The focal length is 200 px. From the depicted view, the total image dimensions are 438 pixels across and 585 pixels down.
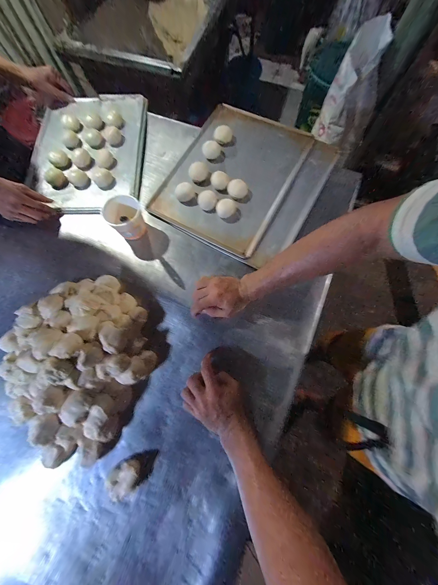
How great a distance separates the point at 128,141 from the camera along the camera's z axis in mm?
614

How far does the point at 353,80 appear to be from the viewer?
2.609 feet

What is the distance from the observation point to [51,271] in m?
0.523

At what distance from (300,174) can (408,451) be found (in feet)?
2.050

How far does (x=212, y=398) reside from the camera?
14.34 inches

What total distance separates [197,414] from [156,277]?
320mm

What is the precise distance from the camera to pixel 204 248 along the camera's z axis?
1.723 ft

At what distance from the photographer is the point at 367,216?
28.0 cm

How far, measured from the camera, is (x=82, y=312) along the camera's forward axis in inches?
15.70

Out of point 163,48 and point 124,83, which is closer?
point 124,83

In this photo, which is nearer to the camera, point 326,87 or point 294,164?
point 294,164

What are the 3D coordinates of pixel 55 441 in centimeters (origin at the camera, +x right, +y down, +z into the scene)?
(-30.7, 27.9, 36.9)

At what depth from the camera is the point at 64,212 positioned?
0.546 meters

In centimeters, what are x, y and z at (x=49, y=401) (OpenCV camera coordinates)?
(-31.3, 20.2, 36.2)

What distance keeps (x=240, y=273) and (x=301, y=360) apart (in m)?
0.245

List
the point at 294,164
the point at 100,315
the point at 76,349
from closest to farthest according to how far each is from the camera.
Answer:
1. the point at 76,349
2. the point at 100,315
3. the point at 294,164

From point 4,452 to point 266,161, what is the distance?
94.0 centimetres

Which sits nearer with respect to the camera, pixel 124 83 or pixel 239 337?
pixel 239 337

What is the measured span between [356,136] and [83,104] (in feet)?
4.004

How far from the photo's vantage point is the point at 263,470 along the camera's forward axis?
308 mm

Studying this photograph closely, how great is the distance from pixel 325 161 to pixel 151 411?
806 millimetres

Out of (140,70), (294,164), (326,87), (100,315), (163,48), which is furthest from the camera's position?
(163,48)

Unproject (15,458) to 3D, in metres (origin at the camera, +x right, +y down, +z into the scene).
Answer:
(-0.418, 0.341, 0.403)
